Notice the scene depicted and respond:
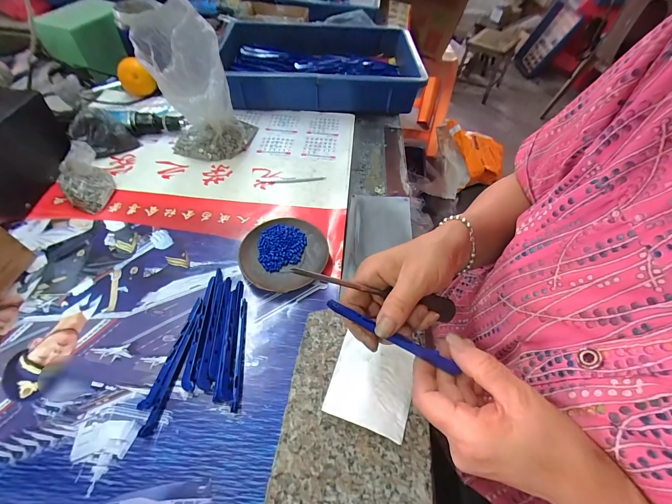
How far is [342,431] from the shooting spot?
26.5cm

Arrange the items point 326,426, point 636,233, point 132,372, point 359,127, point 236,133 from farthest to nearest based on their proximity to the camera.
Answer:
1. point 359,127
2. point 236,133
3. point 132,372
4. point 326,426
5. point 636,233

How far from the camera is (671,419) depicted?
157mm

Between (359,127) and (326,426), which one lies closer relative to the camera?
(326,426)

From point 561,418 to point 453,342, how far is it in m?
0.074

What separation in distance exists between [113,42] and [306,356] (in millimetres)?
723

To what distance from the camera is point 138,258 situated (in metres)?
0.392

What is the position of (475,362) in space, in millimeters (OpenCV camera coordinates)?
(99, 78, 208)

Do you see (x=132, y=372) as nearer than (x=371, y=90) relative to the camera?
Yes

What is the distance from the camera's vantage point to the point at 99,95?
0.650 meters

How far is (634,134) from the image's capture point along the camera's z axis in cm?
20.2

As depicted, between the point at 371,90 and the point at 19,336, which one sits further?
the point at 371,90

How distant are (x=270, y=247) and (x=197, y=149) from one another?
0.258 m

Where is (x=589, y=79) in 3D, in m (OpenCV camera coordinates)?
(1.572, -1.070, 1.821)

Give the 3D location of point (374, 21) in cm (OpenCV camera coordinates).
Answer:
(13.1, -77.7, 99.1)

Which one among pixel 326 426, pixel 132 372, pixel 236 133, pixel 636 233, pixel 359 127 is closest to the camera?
pixel 636 233

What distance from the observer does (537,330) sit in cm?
23.8

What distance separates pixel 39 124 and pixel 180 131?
193 millimetres

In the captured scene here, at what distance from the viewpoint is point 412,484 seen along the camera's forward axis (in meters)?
0.244

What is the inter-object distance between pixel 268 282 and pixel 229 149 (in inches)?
11.62

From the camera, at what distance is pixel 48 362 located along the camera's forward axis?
309 mm

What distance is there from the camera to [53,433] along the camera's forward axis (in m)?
0.274

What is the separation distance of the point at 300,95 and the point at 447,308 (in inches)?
20.16
